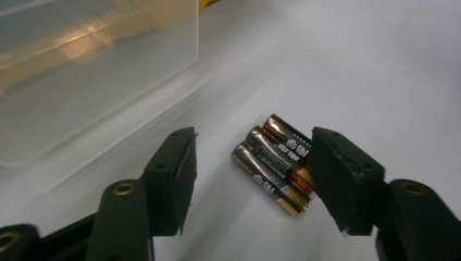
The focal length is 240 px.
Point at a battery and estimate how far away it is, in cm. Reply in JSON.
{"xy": [290, 198], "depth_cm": 12.4}
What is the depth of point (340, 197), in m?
0.077
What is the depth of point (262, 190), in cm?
13.5
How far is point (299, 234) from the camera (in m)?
0.124
